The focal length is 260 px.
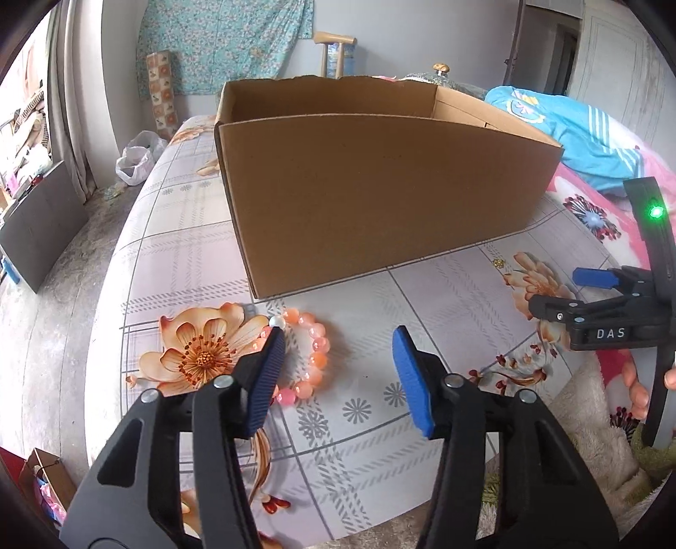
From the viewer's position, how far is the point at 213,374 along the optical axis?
126 millimetres

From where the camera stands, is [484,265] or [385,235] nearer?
[385,235]

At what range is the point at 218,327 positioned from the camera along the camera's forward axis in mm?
148

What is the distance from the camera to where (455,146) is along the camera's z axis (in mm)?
125

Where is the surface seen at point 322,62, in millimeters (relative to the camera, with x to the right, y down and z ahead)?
(-95, -1113, 1071)

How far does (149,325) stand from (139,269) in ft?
0.200

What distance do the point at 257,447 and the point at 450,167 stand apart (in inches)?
7.37

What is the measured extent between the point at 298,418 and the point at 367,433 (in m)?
0.037

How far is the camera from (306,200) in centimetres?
12.3

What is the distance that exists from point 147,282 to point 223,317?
77 mm

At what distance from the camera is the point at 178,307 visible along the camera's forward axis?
152 millimetres

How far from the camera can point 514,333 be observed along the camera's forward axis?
0.158m

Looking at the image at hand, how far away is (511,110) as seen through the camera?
53.1 cm

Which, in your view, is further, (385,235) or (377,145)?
(385,235)

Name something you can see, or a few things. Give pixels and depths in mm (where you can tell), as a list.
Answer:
- flower-print tablecloth [423, 304]: 173 mm
- blue garment [583, 139]
- open cardboard box [380, 203]: 141 mm

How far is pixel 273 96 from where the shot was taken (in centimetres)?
24.6

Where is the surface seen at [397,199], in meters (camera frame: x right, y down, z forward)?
(0.033, -0.040, 0.143)

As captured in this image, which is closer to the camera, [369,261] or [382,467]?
[382,467]
